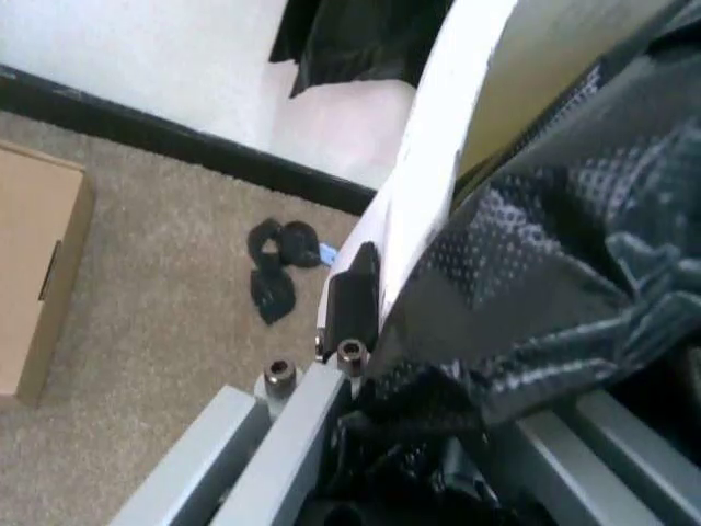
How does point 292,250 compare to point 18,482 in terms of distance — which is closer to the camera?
point 18,482

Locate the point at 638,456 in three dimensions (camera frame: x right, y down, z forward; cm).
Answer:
(5.2, 2.6, 6.4)

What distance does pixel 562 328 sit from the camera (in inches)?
1.98

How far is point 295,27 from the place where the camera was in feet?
0.976

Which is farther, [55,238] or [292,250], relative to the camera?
[292,250]

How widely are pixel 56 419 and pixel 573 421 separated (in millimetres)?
434

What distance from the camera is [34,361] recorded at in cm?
31.9

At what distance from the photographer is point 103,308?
1.311ft

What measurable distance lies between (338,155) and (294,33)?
229 mm

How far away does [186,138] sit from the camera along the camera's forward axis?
0.477 metres

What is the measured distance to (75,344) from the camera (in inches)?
14.71

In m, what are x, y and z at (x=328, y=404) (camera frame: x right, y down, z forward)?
(-0.004, 0.022, 0.075)

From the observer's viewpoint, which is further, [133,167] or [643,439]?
[133,167]

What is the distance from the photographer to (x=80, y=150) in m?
0.444

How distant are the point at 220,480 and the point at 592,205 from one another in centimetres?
7.1

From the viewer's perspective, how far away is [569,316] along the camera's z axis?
0.050 meters

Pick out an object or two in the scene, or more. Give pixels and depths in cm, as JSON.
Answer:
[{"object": "crinkled bag", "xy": [547, 275], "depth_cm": 5.3}]

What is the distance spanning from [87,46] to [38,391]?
0.271 m
